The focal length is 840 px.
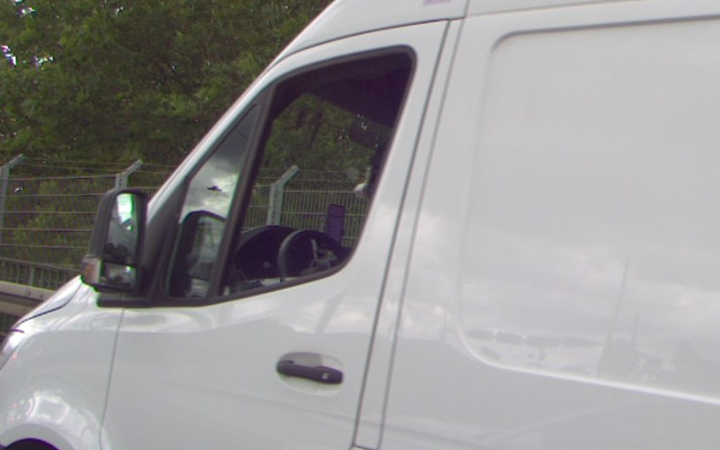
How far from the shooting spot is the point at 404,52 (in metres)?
2.32

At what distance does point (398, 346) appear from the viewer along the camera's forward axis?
81.9 inches

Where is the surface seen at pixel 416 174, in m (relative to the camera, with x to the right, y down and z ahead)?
(0.22, -0.18, 3.23)

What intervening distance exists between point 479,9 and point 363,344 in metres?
0.87

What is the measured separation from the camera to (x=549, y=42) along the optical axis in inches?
79.3

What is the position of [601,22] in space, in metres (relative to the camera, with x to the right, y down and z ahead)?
(0.56, -0.45, 1.93)

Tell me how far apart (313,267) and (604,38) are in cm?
96

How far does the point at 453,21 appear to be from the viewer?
2.25 metres

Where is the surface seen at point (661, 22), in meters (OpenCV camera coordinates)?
(0.66, -0.43, 1.80)

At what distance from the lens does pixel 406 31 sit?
233cm

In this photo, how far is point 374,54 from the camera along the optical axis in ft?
7.92

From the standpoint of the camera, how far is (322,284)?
93.7 inches

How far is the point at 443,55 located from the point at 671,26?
0.62 m

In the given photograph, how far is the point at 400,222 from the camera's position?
9.75 ft

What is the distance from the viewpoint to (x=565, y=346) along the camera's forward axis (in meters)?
1.67
